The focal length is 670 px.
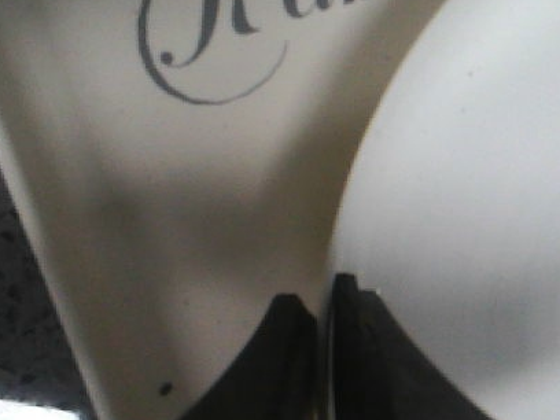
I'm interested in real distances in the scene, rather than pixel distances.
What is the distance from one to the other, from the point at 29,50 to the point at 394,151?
7.2cm

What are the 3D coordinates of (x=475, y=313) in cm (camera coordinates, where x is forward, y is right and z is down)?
(14.4, 4.2, 2.2)

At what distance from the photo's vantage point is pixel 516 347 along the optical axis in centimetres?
14.7

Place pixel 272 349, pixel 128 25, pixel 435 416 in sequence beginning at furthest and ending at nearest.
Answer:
pixel 128 25
pixel 272 349
pixel 435 416

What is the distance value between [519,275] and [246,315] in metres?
0.06

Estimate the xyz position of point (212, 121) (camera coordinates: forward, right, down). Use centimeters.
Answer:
(13.3, -1.3, -1.7)

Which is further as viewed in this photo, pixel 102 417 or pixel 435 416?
pixel 102 417

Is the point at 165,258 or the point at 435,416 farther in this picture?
the point at 165,258

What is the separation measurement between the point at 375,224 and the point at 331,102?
0.087ft

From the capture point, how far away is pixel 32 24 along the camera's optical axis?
12.6 centimetres

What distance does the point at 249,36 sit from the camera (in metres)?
0.13

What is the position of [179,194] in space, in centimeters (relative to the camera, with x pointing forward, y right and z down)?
(13.3, -2.0, -0.3)

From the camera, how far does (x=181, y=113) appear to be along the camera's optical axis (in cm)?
13.2

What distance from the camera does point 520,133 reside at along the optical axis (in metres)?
0.14

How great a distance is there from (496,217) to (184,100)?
7.0cm

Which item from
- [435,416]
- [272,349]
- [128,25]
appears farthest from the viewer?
[128,25]

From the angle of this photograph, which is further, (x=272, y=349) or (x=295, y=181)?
(x=295, y=181)

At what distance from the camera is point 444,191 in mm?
139

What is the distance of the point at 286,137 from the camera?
13.5 cm

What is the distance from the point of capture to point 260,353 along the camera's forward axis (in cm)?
9.3

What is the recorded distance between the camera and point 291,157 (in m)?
0.14

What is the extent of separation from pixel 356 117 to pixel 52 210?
0.201 ft
